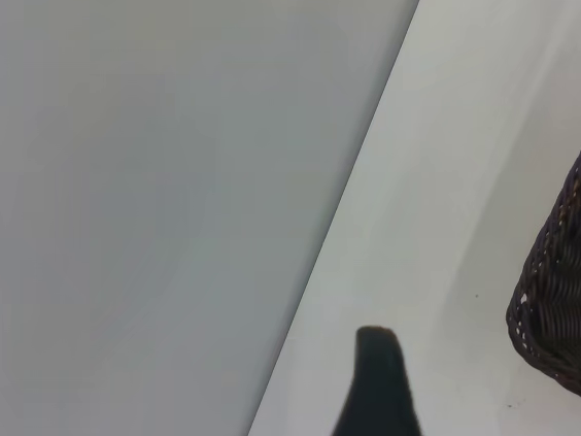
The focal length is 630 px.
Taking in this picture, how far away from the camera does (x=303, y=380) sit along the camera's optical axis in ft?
2.261

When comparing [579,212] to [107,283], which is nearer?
[579,212]

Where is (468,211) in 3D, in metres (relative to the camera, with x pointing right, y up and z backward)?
(0.173, 0.006, -0.616)

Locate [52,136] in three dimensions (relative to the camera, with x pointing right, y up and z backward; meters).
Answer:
(-0.198, 0.068, -0.531)

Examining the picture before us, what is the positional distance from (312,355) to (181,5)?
37.9cm

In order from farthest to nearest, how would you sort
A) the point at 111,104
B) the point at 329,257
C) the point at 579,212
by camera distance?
1. the point at 329,257
2. the point at 111,104
3. the point at 579,212

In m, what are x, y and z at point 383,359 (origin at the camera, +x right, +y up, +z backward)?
(0.016, -0.025, -0.110)

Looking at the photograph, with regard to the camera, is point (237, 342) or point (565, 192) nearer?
point (565, 192)

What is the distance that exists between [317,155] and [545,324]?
37.0cm

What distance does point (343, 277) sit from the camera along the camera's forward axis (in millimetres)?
684

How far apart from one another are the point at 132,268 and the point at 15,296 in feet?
0.351

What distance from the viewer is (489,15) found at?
0.644 meters

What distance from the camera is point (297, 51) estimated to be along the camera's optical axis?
2.199ft

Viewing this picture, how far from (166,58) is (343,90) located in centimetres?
22.9

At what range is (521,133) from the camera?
23.64 inches

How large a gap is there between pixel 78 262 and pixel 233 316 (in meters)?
0.202

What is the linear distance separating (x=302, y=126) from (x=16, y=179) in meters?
0.306

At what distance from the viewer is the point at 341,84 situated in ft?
2.371

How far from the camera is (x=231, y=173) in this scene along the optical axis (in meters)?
0.659

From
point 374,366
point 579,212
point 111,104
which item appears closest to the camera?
point 374,366

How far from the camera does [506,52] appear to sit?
627mm

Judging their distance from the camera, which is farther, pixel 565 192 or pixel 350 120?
pixel 350 120

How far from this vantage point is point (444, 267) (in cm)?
61.9
